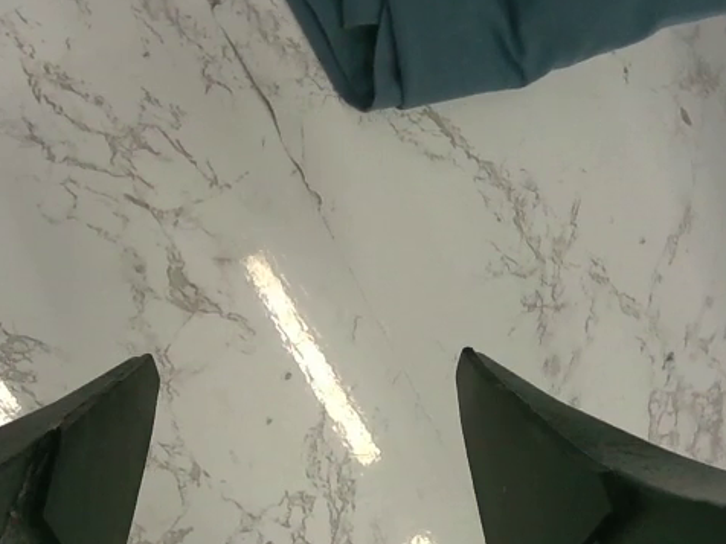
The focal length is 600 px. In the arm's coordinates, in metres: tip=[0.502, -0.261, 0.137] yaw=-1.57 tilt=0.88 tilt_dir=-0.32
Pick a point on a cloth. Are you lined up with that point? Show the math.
Cloth: at (415, 17)
Going straight down, the gripper lands at: (208, 322)
Offset right in the picture ≈ 0.087 m
Offset up in the picture ≈ 0.133 m
Picture right, in the arm's axes = (cos(yaw), sin(yaw)) = (cos(-1.57), sin(-1.57)) = (0.001, -1.000)
Picture up, in the arm's axes = (-sin(yaw), cos(yaw)) = (1.000, 0.001)
Move = offset right · picture right + offset up · picture up = 0.087 · (0.001, -1.000) + 0.133 · (1.000, 0.001) = (0.133, -0.087) m
Goal = tip + move = (0.502, -0.261) + (0.133, -0.087) = (0.635, -0.348) m
Distance to move = √(0.133² + (-0.087)²) = 0.159 m
Lined up (within 0.02 m)? 0.159 ≥ 0.02, so no
